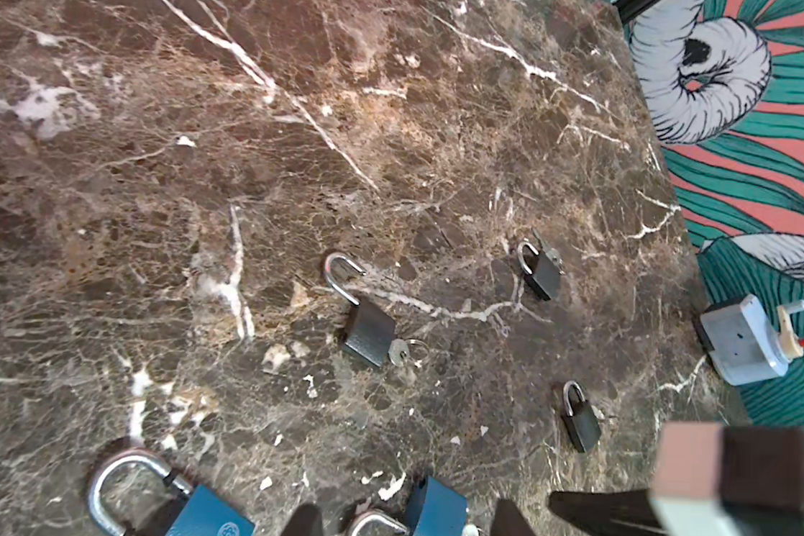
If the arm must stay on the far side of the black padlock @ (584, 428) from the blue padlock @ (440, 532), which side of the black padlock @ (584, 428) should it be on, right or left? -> Right
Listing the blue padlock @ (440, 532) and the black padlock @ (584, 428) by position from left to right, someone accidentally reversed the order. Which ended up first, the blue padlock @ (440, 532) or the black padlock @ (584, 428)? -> The black padlock
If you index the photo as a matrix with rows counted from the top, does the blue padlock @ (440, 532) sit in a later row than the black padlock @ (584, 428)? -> Yes
